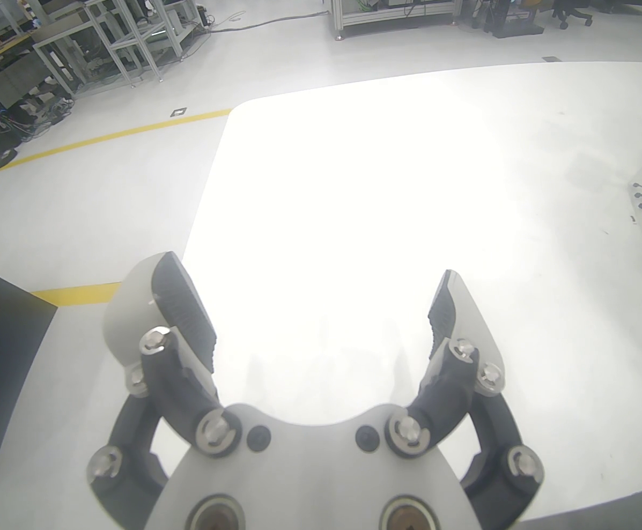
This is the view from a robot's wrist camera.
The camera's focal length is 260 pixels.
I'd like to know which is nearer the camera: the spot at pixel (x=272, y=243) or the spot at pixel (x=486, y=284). the spot at pixel (x=486, y=284)
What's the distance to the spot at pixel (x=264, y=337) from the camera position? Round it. 22 centimetres
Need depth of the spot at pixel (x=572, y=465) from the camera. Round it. 15 centimetres
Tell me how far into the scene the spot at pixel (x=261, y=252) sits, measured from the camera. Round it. 27 centimetres
